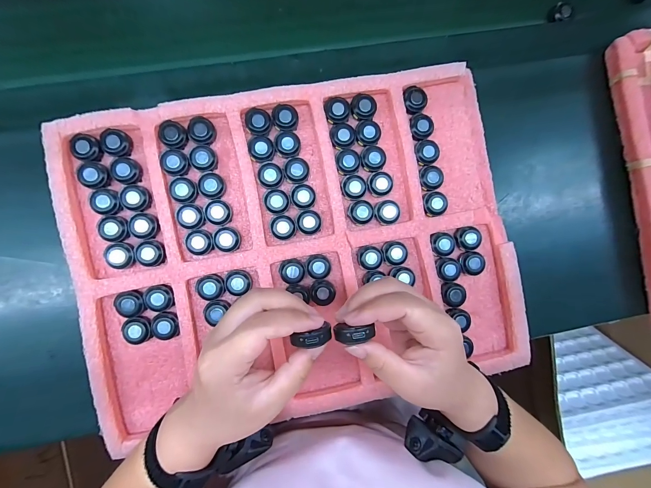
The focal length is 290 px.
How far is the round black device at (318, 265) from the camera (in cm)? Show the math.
Edge pixels: (306, 267), (331, 267)
True size ~ 2.9 cm
Apparent size = 331 - 306 = 25 px
Depth = focal length * true size / apparent size = 290 * 2.9 / 25 = 33.6 cm
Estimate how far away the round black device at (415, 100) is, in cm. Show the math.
Edge pixels: (413, 85), (413, 115)
True size ~ 3.5 cm
Apparent size = 115 - 85 = 30 px
Depth = focal length * true size / apparent size = 290 * 3.5 / 30 = 33.8 cm
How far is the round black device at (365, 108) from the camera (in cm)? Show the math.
Edge pixels: (363, 93), (363, 120)
True size ~ 3.1 cm
Apparent size = 120 - 93 = 27 px
Depth = focal length * true size / apparent size = 290 * 3.1 / 27 = 33.3 cm
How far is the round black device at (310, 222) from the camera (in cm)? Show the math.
Edge pixels: (296, 222), (321, 222)
True size ~ 2.9 cm
Apparent size = 321 - 296 = 25 px
Depth = focal length * true size / apparent size = 290 * 2.9 / 25 = 33.6 cm
